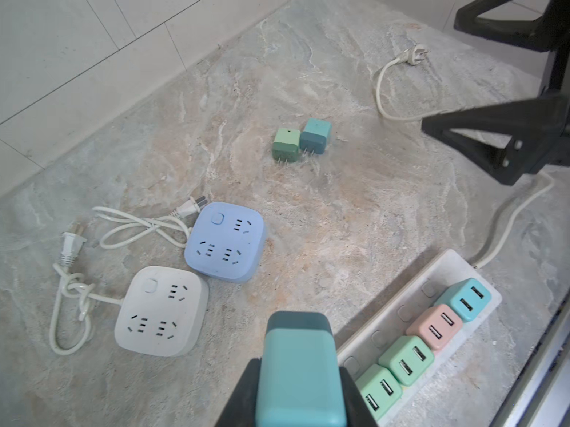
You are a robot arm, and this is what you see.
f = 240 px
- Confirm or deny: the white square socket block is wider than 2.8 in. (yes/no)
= yes
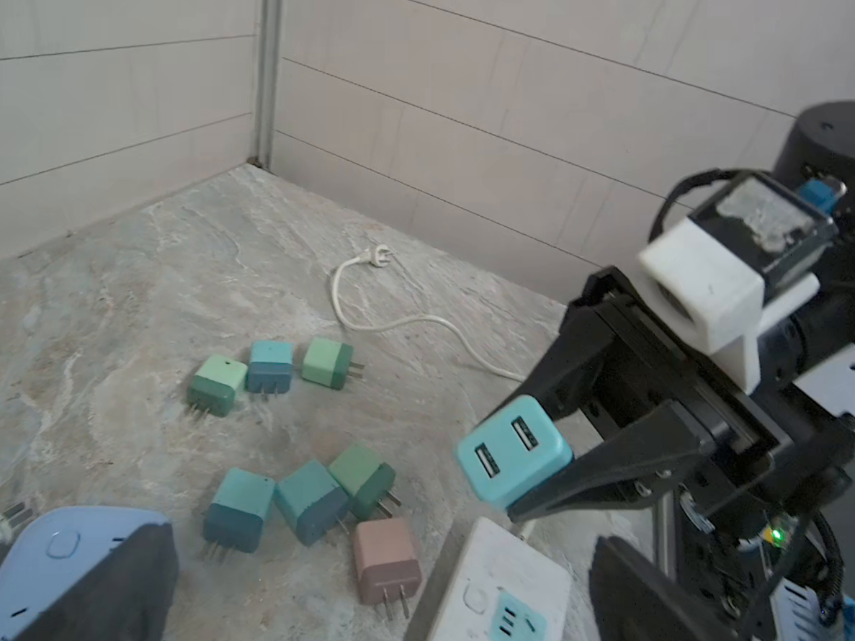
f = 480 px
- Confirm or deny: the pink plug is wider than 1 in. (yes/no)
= yes
